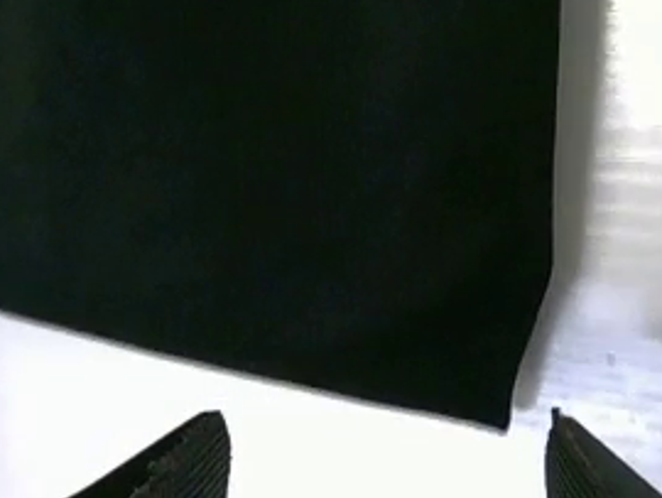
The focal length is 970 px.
point (626, 379) camera range = 17 cm.
Euclidean distance point (158, 290) to point (508, 246) = 8 cm.
depth of point (332, 445) = 20 cm.
